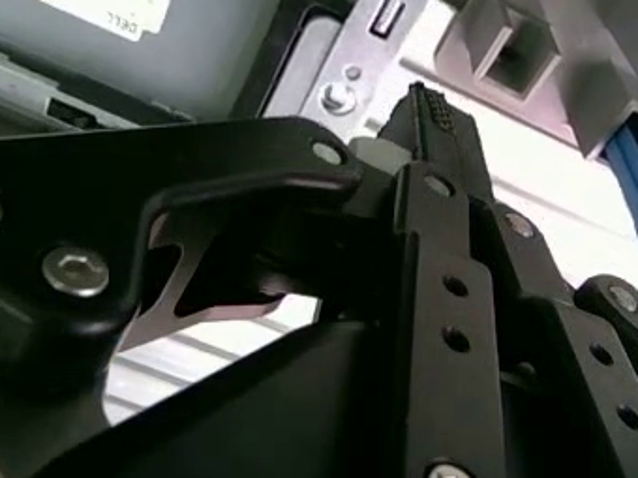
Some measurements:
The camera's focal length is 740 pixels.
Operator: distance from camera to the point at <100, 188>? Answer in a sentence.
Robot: The camera sees the point at <100, 188> at a depth of 8.8 centimetres.
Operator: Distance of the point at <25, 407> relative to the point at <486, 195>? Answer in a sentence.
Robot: The segment joining the point at <486, 195> and the point at <25, 407> has a length of 8.0 centimetres.
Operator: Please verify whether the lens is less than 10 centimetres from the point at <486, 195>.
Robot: no
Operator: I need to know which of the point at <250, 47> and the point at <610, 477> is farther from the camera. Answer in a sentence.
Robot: Checking the point at <250, 47> against the point at <610, 477>, the farther from the camera turns out to be the point at <250, 47>.
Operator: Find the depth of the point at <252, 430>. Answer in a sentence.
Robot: The z-distance from the camera to the point at <252, 430> is 7.3 centimetres.
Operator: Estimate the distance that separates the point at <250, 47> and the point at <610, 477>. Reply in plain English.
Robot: Straight-line distance, the point at <250, 47> to the point at <610, 477>: 15.9 centimetres.
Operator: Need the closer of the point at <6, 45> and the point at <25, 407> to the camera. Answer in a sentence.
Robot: Comparing how far the point at <6, 45> and the point at <25, 407> are from the camera, the nearer is the point at <25, 407>.
